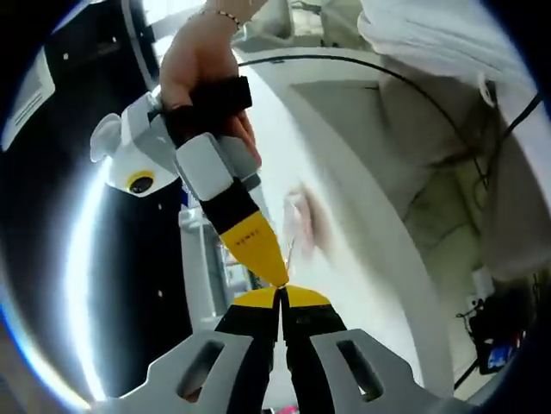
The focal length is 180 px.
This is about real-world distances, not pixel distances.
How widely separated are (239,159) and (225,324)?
0.292 feet

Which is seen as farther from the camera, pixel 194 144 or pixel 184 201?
pixel 184 201

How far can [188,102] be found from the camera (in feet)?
0.29

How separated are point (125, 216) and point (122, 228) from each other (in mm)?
250

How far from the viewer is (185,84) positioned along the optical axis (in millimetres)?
91

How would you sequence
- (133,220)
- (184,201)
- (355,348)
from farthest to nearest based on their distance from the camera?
(184,201) > (133,220) > (355,348)

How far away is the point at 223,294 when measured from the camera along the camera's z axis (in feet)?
8.67

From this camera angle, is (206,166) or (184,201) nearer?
(206,166)

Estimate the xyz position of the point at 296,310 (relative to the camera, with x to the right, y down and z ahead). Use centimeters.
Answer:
(0.8, 4.7, 7.5)

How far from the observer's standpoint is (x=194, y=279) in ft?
9.92

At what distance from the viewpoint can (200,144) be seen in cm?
7.7

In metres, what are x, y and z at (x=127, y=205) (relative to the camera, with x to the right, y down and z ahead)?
(-2.847, -0.051, 2.560)

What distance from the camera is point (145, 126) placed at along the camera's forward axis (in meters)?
0.07

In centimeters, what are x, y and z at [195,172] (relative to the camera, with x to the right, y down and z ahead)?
(-3.9, -1.7, 7.8)

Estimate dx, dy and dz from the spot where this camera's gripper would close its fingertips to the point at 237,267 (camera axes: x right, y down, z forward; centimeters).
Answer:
(-60.3, 81.2, 238.4)

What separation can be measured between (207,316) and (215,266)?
100.1 cm

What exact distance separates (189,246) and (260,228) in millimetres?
3795

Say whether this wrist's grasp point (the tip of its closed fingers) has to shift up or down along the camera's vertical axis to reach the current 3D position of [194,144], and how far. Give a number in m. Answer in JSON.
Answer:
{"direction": "up", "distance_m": 0.081}

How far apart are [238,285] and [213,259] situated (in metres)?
0.70

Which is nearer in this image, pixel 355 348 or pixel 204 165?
pixel 355 348

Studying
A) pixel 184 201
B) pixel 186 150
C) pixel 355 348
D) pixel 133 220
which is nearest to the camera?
pixel 355 348

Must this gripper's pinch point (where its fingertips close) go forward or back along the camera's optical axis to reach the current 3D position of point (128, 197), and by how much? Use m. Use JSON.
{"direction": "forward", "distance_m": 2.504}

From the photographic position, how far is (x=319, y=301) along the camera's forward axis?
0.270 ft

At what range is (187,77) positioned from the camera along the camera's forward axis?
8.9 centimetres

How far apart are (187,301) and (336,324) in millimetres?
3707

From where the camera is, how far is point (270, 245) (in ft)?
0.31

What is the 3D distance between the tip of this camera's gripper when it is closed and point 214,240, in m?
3.27
